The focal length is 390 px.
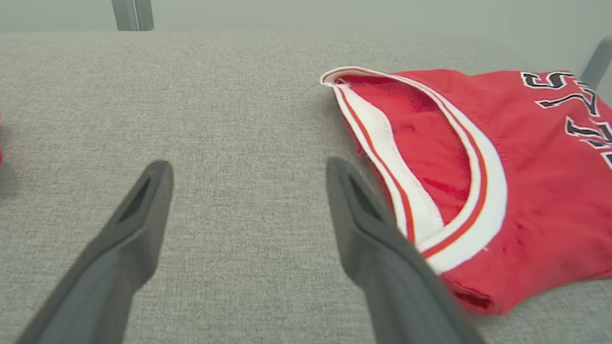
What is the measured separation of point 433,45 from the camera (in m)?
0.438

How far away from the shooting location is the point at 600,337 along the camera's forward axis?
0.202m

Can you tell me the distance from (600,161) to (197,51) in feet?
1.034

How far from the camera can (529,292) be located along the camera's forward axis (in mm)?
195

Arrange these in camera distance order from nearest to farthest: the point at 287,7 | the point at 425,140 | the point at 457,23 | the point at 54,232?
the point at 54,232 → the point at 425,140 → the point at 287,7 → the point at 457,23

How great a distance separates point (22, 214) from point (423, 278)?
210 millimetres

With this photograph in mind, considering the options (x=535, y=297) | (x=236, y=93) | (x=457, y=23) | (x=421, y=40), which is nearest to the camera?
(x=535, y=297)

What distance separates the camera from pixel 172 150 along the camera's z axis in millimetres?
243

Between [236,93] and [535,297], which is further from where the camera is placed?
[236,93]

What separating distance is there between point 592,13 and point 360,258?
3.247 ft

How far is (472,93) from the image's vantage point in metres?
0.287

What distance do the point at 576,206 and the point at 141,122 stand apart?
264mm

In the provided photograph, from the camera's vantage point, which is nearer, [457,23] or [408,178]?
[408,178]

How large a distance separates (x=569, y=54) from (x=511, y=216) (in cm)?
85.9

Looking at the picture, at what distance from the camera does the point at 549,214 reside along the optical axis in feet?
0.729

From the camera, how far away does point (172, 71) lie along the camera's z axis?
12.60 inches

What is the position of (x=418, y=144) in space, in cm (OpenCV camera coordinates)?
(6.7, -1.7, 25.2)

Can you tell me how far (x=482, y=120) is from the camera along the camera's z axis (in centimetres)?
26.8

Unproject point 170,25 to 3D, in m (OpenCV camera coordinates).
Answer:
(-0.264, -0.288, 0.710)

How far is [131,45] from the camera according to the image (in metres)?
0.364

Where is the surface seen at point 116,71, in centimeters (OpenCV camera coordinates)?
(-16.4, -8.7, 31.0)

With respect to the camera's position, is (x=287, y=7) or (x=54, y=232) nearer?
(x=54, y=232)

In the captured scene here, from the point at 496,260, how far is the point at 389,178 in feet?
0.200
